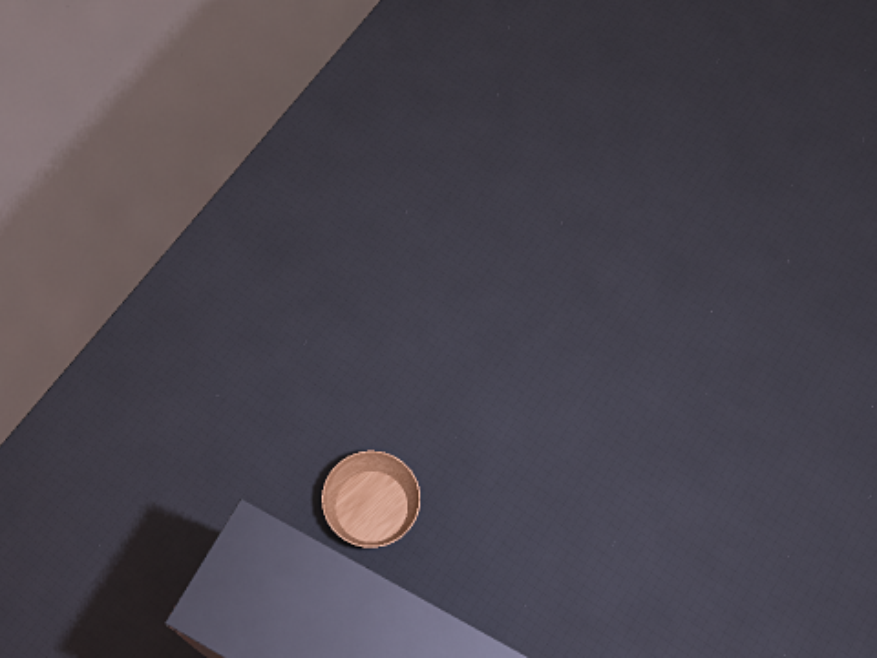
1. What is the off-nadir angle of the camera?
approximately 23°
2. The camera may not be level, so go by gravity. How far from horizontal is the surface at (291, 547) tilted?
approximately 0°
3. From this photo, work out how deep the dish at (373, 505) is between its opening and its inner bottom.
approximately 2.8 cm
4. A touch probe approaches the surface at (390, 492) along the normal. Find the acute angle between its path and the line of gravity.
approximately 1°
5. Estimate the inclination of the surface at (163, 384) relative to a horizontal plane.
approximately 0°
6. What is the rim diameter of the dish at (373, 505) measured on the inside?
approximately 8.1 cm
